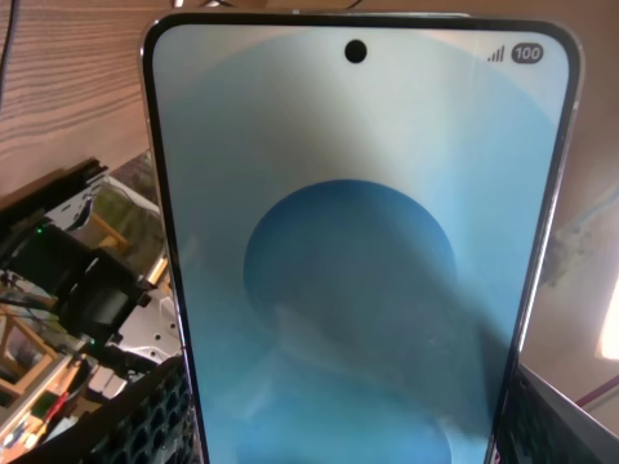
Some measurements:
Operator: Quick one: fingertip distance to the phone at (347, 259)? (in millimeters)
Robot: 34 mm
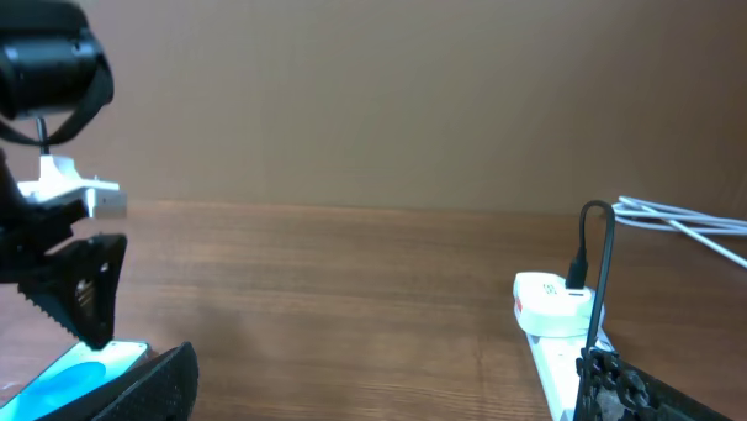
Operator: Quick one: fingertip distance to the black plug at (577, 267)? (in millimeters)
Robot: 298 mm
